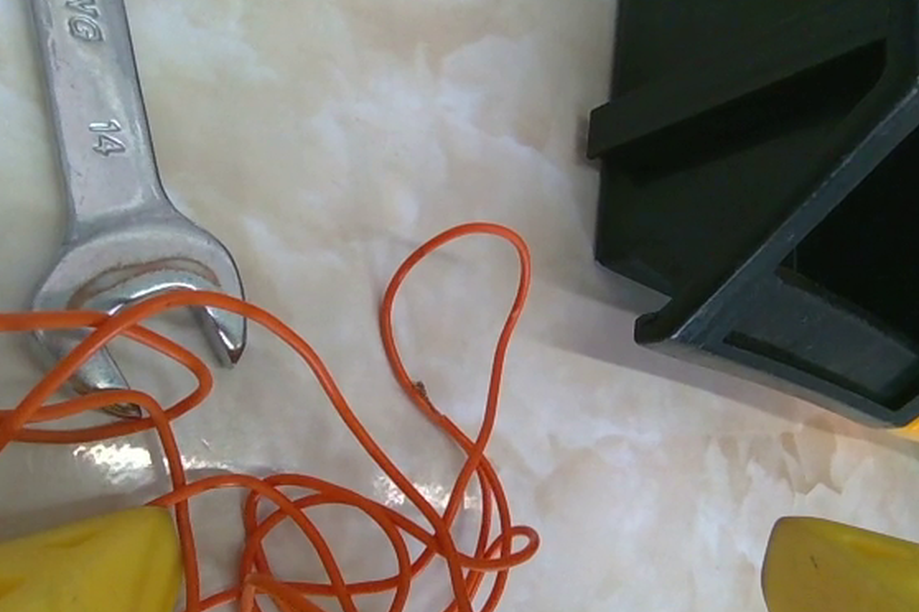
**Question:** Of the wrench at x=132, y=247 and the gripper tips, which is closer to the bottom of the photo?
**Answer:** The gripper tips

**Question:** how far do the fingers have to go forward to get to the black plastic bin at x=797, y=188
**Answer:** 4.5 cm

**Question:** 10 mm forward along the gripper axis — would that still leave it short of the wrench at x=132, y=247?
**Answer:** Yes

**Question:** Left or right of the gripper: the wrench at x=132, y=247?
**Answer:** Left

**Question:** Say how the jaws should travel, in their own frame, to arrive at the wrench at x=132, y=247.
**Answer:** Left 5.1 cm, up 3.8 cm, forward 2.2 cm

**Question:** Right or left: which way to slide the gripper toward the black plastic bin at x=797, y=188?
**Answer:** Right

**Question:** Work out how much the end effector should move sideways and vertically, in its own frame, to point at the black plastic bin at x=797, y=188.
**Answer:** Right 5.9 cm, up 4.1 cm

